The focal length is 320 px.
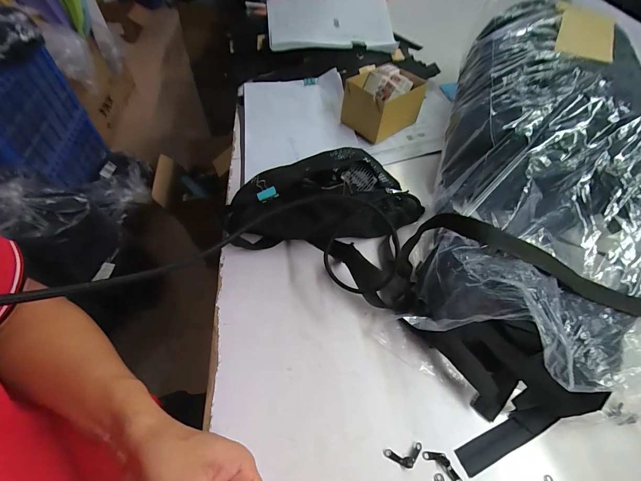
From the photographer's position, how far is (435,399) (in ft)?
1.152

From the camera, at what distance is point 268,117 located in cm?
65.7

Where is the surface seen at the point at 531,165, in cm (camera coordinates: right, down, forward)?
(27.2, -9.6, 40.6)

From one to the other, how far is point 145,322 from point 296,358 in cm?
99.6

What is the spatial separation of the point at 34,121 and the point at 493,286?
1.574 meters

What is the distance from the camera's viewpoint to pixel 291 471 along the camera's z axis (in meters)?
0.314

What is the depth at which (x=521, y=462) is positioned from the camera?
0.318 meters

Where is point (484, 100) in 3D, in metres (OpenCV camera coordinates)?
(0.239, -0.205, 0.460)

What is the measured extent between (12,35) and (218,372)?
1388mm

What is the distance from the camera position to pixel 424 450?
32.3 cm

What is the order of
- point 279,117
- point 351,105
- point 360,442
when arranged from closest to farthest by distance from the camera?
point 360,442
point 351,105
point 279,117

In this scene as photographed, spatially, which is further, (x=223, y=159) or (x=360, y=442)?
(x=223, y=159)

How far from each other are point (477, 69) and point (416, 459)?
0.584m

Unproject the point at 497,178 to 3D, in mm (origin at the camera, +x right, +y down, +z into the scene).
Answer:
(235, -82, 418)

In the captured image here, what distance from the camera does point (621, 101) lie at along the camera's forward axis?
411 millimetres

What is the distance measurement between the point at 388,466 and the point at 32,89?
160.2 centimetres

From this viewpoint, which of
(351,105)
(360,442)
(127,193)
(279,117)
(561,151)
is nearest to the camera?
(360,442)

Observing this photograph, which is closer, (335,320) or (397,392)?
(397,392)

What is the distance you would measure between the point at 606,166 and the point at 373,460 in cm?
45.6

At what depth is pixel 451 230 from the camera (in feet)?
1.337

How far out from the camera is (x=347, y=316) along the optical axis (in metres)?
0.408

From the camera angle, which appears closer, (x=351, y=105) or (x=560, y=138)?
(x=560, y=138)

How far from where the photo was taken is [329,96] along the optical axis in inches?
25.48
